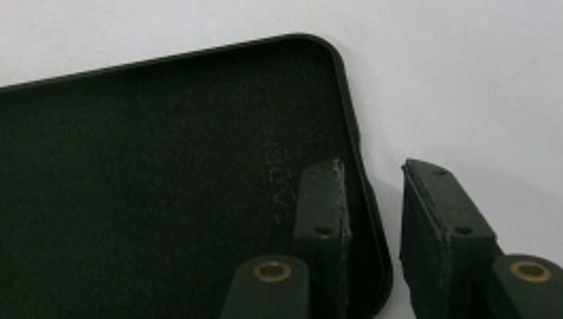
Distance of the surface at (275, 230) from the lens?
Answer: 3.9 in.
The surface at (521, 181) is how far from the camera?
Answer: 4.5 in.
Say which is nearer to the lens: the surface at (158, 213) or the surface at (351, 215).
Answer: The surface at (351, 215).
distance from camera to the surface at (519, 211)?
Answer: 4.4 in.
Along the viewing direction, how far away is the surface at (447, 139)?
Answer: 4.8 in.
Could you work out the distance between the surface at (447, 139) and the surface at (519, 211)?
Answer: 1.0 in.
